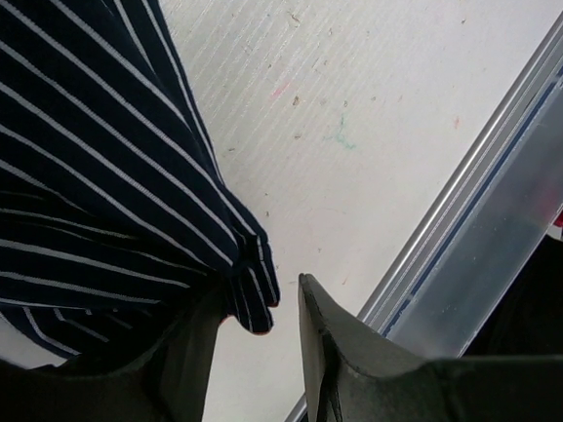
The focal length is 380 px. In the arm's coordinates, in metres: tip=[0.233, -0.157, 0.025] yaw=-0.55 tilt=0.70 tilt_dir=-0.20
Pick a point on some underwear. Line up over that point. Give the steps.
Underwear: pixel (77, 173)
Where the gripper would land: (257, 279)
Error right in the picture ≈ -0.048 m
Error up in the picture ≈ 0.061 m
Picture right, in the arm's axes = (cos(yaw), sin(yaw)) = (cos(-0.55), sin(-0.55)) = (0.853, -0.523)
Picture up, in the arm's axes = (-sin(yaw), cos(yaw)) = (0.523, 0.853)
Move = error right × picture right + error up × picture up = -0.048 × (0.853, -0.523) + 0.061 × (0.523, 0.853) = (-0.009, 0.077) m
New position = tip + move = (0.233, -0.157) + (-0.009, 0.077) = (0.224, -0.080) m
Length of the move = √((-0.009)² + 0.077²) = 0.078 m
Lined up to begin with (within 0.02 m)? 0.078 ≥ 0.02, so no
